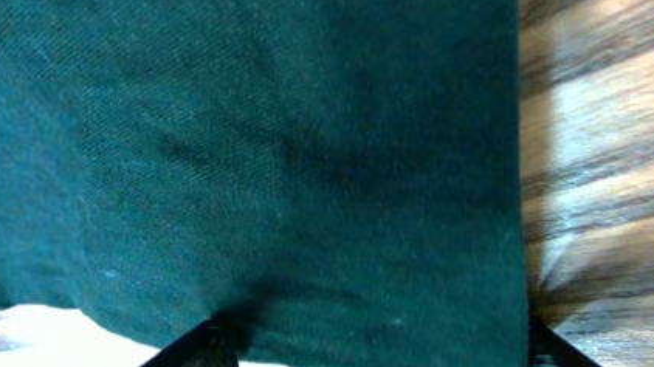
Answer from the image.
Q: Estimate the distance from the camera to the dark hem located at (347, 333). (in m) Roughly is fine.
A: Around 0.10 m.
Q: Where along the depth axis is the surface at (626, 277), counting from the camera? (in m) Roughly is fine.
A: Roughly 0.07 m.
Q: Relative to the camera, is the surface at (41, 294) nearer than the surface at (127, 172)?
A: no
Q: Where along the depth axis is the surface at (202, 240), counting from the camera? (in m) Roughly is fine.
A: Looks like 0.10 m.
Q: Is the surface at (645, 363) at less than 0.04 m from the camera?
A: no
